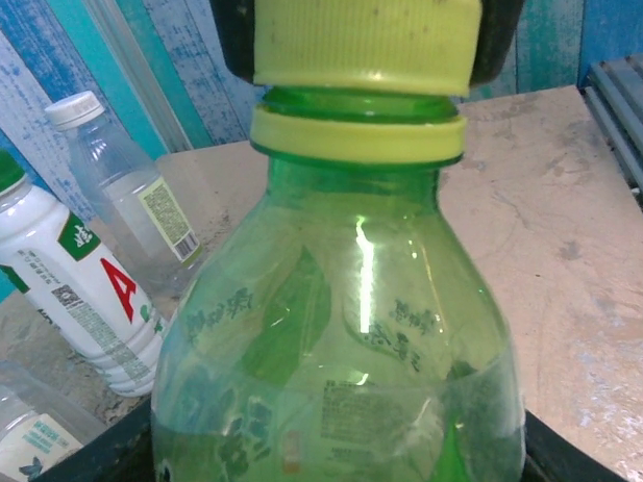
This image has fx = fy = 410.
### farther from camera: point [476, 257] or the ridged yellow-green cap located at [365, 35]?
Between point [476, 257] and the ridged yellow-green cap located at [365, 35], the object deeper in the scene is point [476, 257].

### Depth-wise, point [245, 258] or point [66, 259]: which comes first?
Of point [245, 258] and point [66, 259], nearest the camera position is point [245, 258].

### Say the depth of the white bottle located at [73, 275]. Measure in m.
The range from the camera to the white bottle located at [73, 275] is 0.26 m.

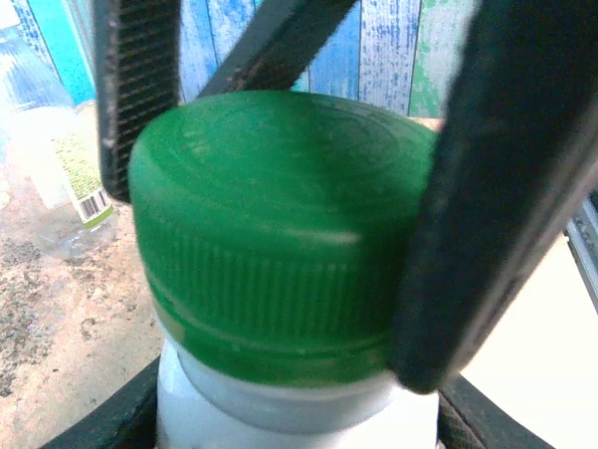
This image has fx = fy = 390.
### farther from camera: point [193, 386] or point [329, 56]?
Between point [193, 386] and point [329, 56], the object deeper in the scene is point [329, 56].

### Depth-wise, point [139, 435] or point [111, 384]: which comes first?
Of point [139, 435] and point [111, 384], nearest the camera position is point [139, 435].

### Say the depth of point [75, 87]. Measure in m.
The range from the camera to point [75, 87] is 0.68 m.

